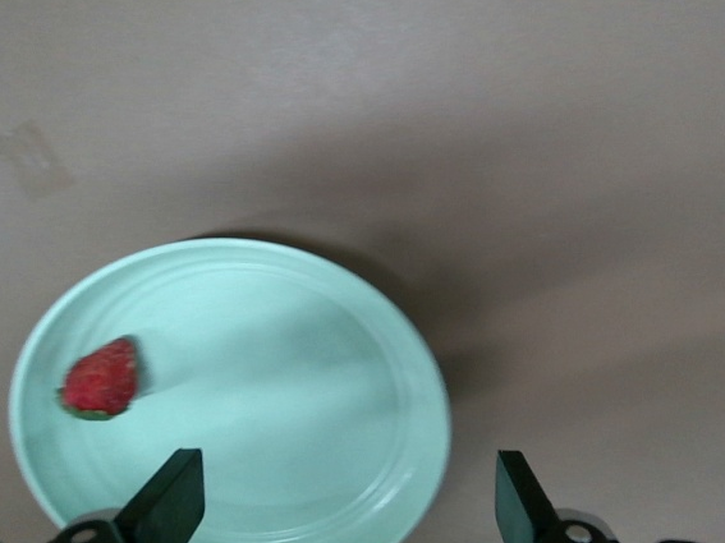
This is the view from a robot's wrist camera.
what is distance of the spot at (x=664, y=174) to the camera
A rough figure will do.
Depth: 223 millimetres.

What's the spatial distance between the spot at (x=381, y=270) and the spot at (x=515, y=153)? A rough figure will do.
Just about 80 millimetres.

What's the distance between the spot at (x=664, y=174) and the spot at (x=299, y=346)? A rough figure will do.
Roughly 189 millimetres.

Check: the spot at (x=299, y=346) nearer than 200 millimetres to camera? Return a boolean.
false

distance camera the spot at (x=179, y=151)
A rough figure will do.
Roughly 216 millimetres from the viewpoint.

